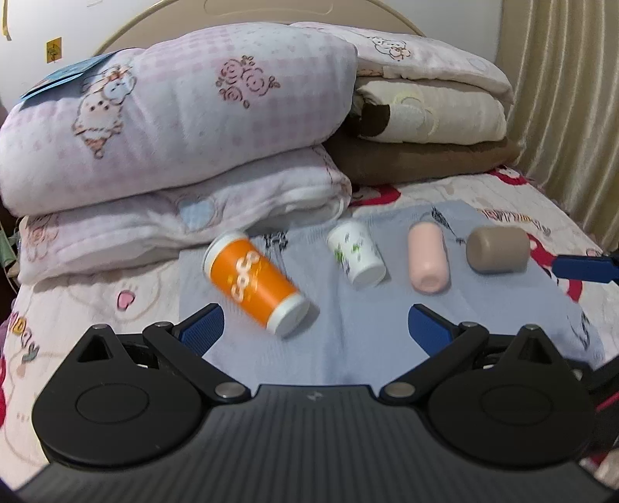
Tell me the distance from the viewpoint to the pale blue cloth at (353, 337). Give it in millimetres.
347 millimetres
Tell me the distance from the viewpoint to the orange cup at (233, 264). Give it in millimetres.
346 millimetres
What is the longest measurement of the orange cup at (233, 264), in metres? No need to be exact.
0.15 metres
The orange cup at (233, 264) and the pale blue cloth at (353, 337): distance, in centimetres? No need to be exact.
18 centimetres
